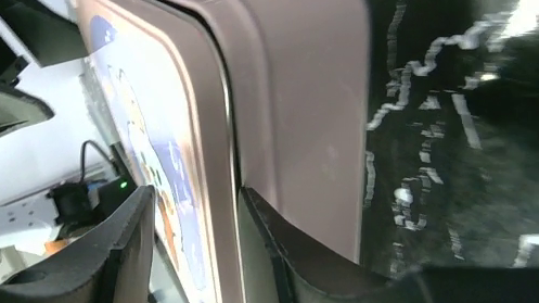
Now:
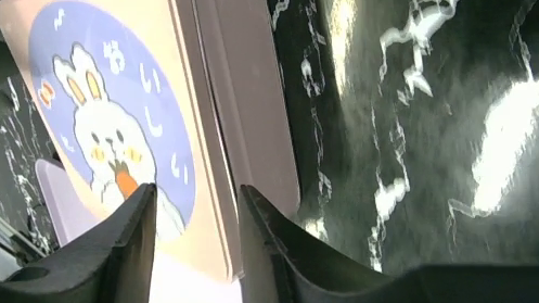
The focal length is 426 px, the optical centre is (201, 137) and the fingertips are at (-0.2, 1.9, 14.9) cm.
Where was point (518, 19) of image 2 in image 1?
out of view
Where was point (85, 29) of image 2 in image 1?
[126, 65]
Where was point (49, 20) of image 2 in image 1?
[101, 31]
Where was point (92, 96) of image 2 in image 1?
[138, 125]
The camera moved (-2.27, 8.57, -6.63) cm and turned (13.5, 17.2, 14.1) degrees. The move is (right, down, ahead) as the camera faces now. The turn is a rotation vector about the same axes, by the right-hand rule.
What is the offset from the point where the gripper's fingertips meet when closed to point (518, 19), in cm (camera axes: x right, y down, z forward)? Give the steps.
In image 1: out of view, so can't triangulate
Estimated depth ≈ 16.3 cm
Right of the camera ≈ 12.3 cm
Down from the camera ≈ -4.6 cm
From the fingertips = (right, down, depth) − fingertips = (12.3, -4.6, 16.3) − (-0.2, 1.9, 14.9) = (12.5, -6.5, 1.4) cm
Is that point where the fingertips would close? no
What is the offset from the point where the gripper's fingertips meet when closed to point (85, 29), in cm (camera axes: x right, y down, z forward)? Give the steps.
In image 1: (126, 65)
Lens distortion: small
Corrected for the turn = (126, 65) rotated by (-13.5, -17.2, -14.1) degrees = (-21, 203)
Parallax in y = 203 − 29 = 174 px
Pixels from centre = 203 − 137 = 66 px
Depth = (focal length × move down − pixels from centre × move ahead) / parallax = (426 × 8.57 − 66 × (-6.63)) / 174 = (3650.82 − (-437.58)) / 174 = 4088.4 / 174 = 23.5 cm
Right of the camera = (x − centre x) × depth / focal length = (85 − 201) × 23.5 / 426 = -6.4 cm
Down from the camera = (y − centre y) × depth / focal length = (29 − 137) × 23.5 / 426 = -6.0 cm
From the fingertips = (right, down, depth) − fingertips = (-6.4, -6.0, 23.5) − (-0.2, 1.9, 14.9) = (-6.2, -7.9, 8.6) cm
Is that point where the fingertips would close? no
